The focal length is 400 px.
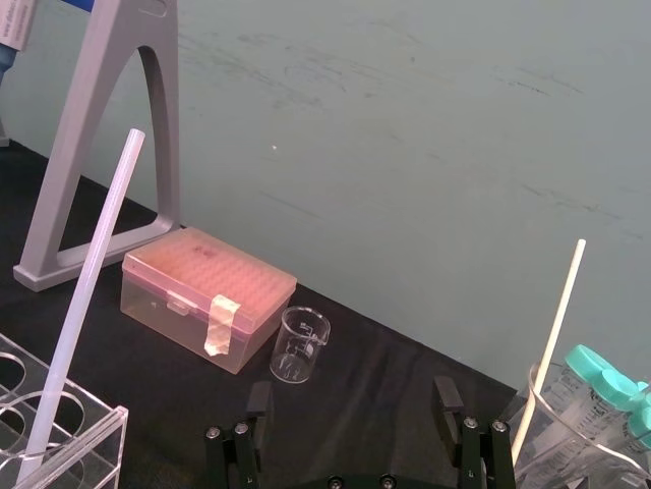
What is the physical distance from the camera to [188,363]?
29.8cm

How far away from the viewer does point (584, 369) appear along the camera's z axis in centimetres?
25.2

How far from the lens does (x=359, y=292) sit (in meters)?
0.743

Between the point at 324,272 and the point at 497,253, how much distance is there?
0.303 m

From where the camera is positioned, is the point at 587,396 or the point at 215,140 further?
the point at 215,140

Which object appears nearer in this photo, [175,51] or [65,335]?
[65,335]

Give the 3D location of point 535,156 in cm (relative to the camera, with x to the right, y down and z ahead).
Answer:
(29.9, -13.7, 57.8)

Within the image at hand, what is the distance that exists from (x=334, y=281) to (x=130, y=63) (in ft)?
1.801

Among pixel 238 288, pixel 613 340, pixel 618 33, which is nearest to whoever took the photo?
pixel 238 288

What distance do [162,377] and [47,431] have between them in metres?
0.113

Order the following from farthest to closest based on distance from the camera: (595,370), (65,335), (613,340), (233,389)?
(613,340) > (233,389) > (595,370) > (65,335)

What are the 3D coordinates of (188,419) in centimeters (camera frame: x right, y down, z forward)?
(-9.1, 10.9, 25.8)

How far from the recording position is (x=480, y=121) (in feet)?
1.924

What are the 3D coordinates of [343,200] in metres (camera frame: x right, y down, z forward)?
(0.024, -0.088, 0.695)

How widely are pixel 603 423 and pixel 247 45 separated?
68.3 cm

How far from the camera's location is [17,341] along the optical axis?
0.874 feet

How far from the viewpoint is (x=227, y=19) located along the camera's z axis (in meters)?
0.658

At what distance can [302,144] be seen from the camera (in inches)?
26.98

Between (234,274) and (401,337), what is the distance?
0.190m

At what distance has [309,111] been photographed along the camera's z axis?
0.664m

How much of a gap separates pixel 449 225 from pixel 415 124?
6.63 inches

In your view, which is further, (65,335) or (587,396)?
(587,396)

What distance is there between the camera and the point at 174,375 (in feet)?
0.932
